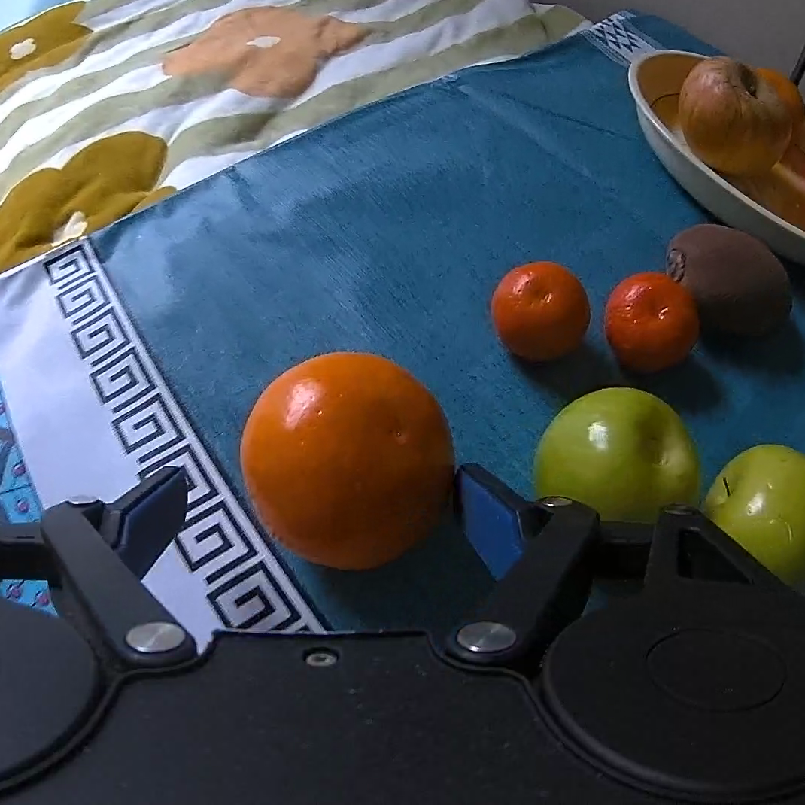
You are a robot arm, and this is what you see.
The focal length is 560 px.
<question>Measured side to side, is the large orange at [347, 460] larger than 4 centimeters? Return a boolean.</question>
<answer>true</answer>
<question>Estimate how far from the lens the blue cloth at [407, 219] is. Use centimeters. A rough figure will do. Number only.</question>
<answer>25</answer>
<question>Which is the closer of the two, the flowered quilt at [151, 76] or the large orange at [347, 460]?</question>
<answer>large orange</answer>
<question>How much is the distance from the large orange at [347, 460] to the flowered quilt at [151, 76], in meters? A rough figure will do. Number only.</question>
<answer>0.74</answer>
